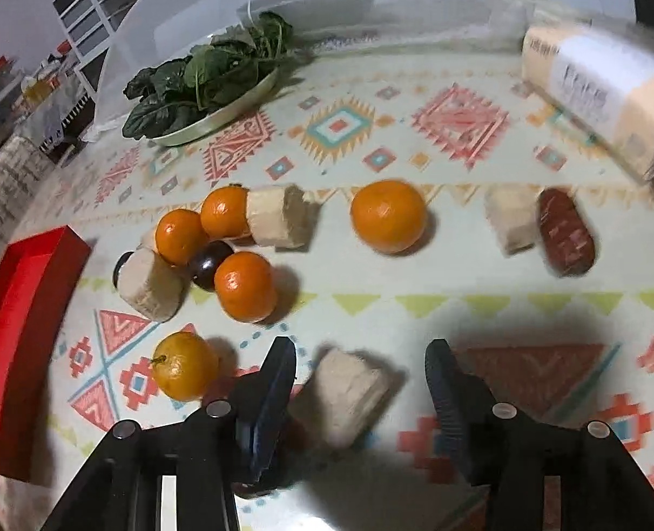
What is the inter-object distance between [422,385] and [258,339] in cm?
8.2

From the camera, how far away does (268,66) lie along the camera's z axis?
0.912 feet

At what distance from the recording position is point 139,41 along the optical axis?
1.298ft

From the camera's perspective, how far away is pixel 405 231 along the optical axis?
14.1 cm

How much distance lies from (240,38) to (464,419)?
1.195 feet

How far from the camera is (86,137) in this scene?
469 millimetres

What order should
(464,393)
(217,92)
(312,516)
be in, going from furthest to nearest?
(217,92) → (312,516) → (464,393)

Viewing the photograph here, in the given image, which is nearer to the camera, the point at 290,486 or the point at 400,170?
the point at 290,486

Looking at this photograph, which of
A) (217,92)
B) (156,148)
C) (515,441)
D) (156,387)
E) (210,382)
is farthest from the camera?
(156,148)

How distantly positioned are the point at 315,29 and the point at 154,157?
8.89 inches

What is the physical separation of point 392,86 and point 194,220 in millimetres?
200

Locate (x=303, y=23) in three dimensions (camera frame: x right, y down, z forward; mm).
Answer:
(-32, -263, 290)

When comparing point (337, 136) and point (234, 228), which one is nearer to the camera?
point (234, 228)

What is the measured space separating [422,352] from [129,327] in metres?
0.184

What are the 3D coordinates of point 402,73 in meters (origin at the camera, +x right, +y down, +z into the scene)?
(0.066, -0.179, 0.265)

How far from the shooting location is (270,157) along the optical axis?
0.789 feet

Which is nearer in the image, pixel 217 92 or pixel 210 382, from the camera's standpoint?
pixel 210 382

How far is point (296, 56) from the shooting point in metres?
0.338

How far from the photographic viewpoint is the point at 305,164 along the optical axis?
0.223 m

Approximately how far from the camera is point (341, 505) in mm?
108

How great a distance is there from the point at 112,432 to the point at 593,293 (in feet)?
0.632

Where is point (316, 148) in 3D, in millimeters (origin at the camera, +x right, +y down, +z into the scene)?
(-9, -85, 231)

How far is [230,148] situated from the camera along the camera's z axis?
0.267 meters
